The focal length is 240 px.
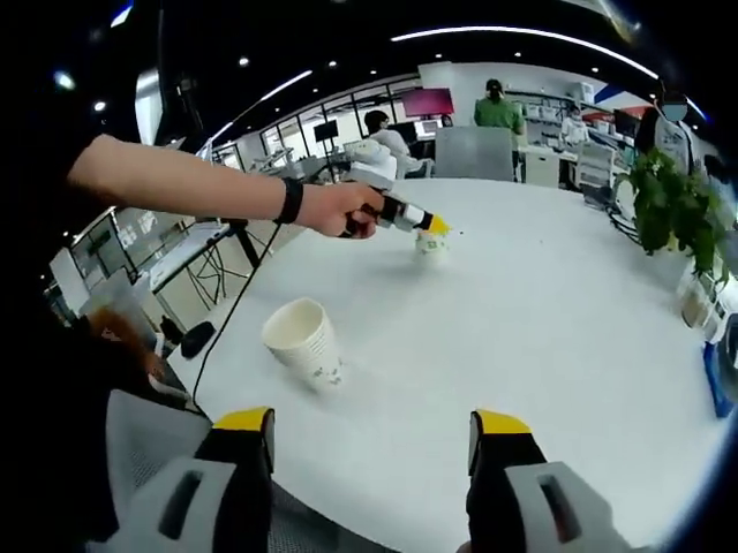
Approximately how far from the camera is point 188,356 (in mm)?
391

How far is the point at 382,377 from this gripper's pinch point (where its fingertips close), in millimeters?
173

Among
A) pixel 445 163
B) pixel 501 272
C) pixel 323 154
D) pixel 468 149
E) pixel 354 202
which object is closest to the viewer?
pixel 354 202

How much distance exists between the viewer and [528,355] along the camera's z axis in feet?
0.851

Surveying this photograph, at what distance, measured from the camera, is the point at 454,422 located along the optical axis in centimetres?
22.4

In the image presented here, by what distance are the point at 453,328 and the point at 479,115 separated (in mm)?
2362

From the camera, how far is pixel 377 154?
30.0 centimetres

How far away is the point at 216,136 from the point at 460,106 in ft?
17.580

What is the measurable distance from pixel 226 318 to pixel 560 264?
72.4 cm

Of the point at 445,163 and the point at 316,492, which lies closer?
the point at 316,492

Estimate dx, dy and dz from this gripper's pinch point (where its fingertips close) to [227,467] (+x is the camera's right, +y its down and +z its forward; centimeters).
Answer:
(-5.8, 0.1, -7.4)

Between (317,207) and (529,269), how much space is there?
393mm

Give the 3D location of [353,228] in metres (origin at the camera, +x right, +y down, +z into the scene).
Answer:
(-0.024, -0.099, 0.346)

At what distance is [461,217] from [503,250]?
212mm

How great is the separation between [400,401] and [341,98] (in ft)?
20.459

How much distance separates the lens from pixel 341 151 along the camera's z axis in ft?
15.613

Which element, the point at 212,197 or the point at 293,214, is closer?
the point at 212,197

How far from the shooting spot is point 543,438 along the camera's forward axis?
0.567 feet

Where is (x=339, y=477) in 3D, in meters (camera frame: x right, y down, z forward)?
(-0.032, 0.190, 0.199)

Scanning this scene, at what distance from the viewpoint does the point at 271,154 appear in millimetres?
4196

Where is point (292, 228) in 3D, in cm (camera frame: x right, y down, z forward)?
(-111.0, -96.1, 324.4)

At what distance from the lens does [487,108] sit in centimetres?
152.6

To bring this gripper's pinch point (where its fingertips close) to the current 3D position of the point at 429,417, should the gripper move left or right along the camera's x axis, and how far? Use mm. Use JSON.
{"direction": "right", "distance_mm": 54}

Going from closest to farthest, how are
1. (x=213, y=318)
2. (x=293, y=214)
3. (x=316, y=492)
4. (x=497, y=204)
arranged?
(x=316, y=492) < (x=293, y=214) < (x=213, y=318) < (x=497, y=204)

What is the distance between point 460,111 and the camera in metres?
3.442

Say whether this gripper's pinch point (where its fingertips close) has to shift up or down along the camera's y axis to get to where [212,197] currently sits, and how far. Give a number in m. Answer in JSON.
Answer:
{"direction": "up", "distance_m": 0.161}

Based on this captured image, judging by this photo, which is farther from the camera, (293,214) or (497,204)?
(497,204)
